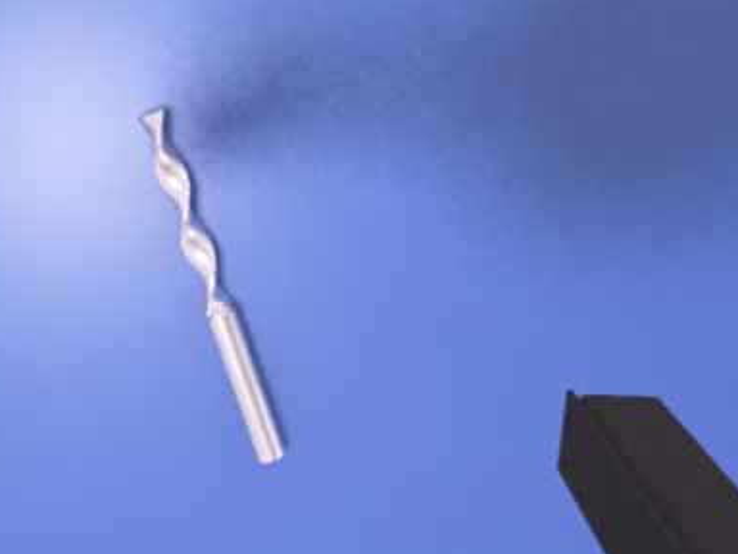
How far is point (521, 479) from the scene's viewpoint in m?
0.280

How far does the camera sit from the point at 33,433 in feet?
0.870

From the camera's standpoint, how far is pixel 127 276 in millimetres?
256

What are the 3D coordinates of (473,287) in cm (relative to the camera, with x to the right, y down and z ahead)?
(2.6, 0.3, 26.4)

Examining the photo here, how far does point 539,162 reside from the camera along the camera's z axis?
257 mm

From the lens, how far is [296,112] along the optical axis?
0.248 m

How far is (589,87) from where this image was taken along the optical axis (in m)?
0.253

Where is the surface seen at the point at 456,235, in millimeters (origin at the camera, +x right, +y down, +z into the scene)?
(22, -10, 260)

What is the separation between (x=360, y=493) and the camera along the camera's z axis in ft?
0.909

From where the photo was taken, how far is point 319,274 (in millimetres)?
260

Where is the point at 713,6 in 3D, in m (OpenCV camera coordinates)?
(0.081, -0.064, 0.250)

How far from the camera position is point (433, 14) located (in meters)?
0.245
